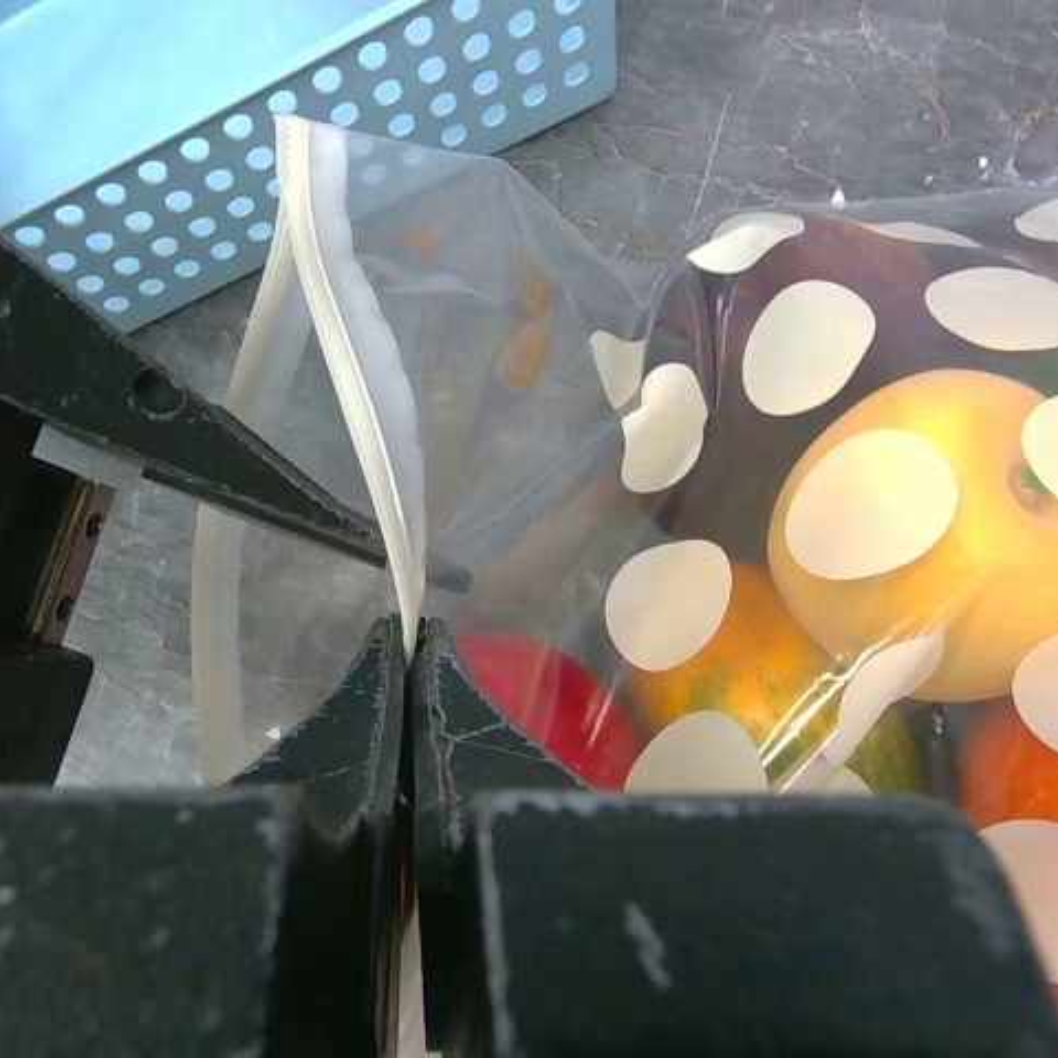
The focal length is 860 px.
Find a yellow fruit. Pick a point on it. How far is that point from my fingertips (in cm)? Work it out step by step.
Where the fingertips would meet: pixel (410, 629), depth ≈ 14.9 cm
Yellow fruit: pixel (999, 565), depth ≈ 14.2 cm
Forward = object depth - fingertip depth = 14.2 - 14.9 = -0.7 cm
Right of the fingertips ≈ 9.8 cm
Down from the fingertips ≈ -1.1 cm
Total distance = √(forward² + right² + down²) = √((-0.7)² + 9.8² + (-1.1)²) = 9.9 cm
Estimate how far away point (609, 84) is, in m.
0.290
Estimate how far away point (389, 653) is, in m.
0.125
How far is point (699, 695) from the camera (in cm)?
16.8
